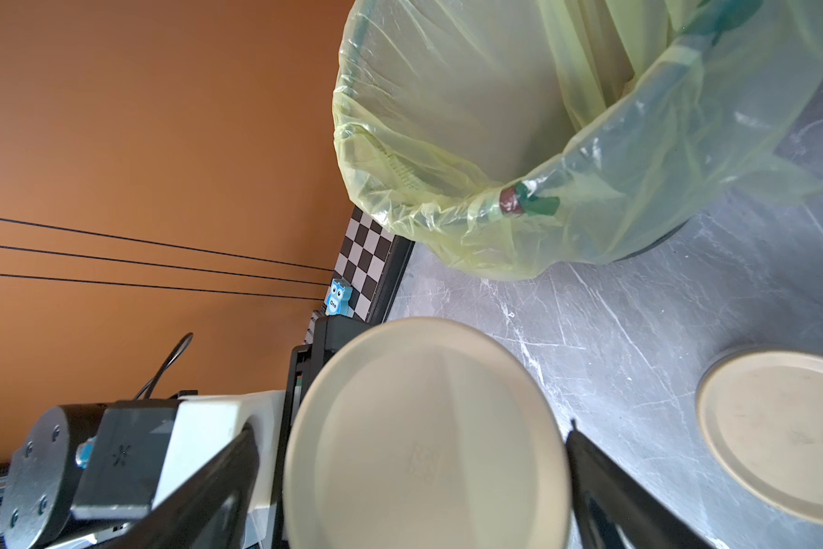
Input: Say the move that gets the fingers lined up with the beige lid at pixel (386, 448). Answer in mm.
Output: left: 7, up: 7
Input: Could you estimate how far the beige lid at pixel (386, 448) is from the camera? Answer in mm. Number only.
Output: 88
